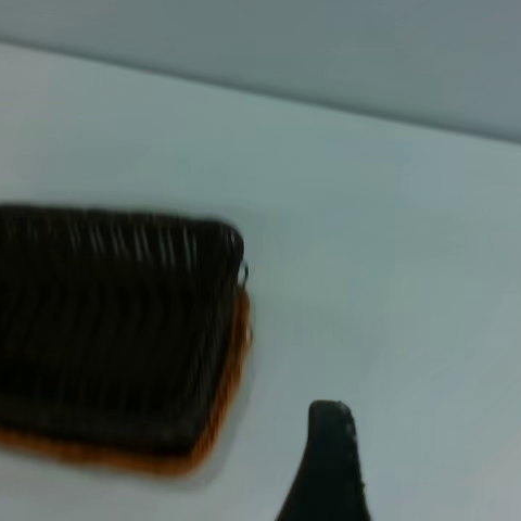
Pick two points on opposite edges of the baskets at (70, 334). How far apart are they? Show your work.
Real size: about 21.0 cm
Edge pixels: (59, 440), (85, 208)
Apparent size = sqrt((85 - 59)^2 + (440 - 208)^2) = 233 px
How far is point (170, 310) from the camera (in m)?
0.67
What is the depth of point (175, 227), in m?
0.60
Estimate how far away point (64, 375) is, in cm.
64.9
